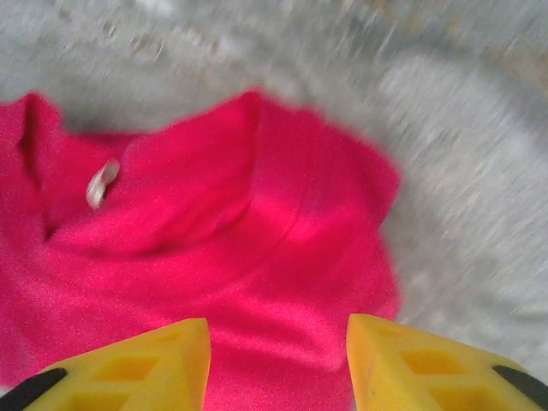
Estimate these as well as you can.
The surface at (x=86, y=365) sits 6.6 centimeters from the camera.
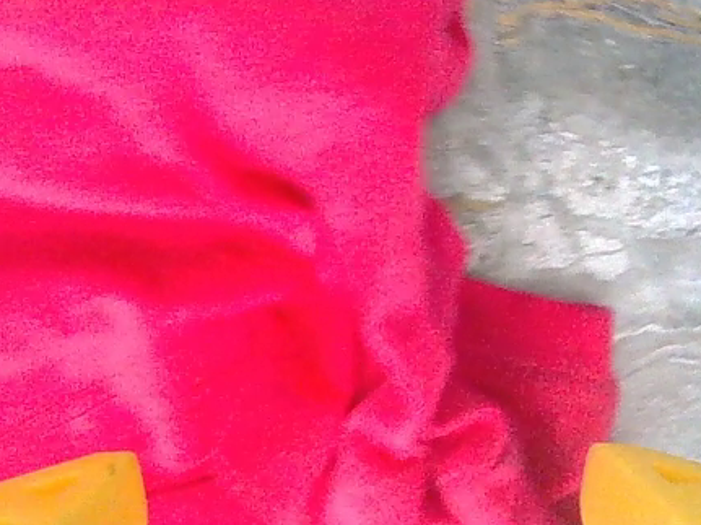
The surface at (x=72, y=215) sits 17.5 centimeters from the camera.
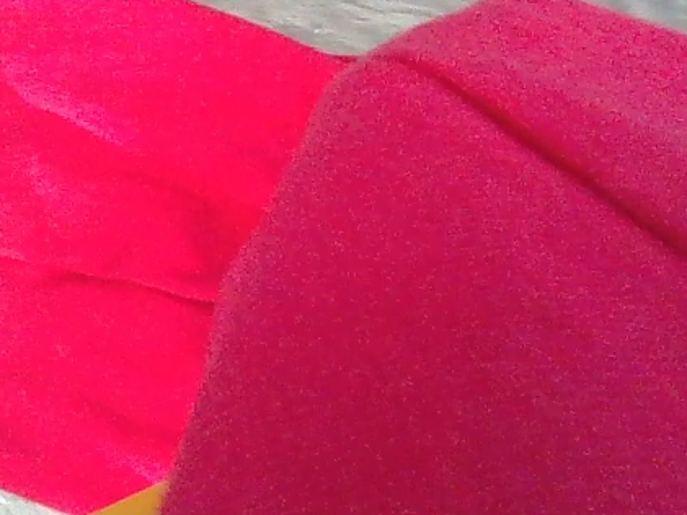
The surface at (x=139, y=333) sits 24.2 centimeters from the camera.
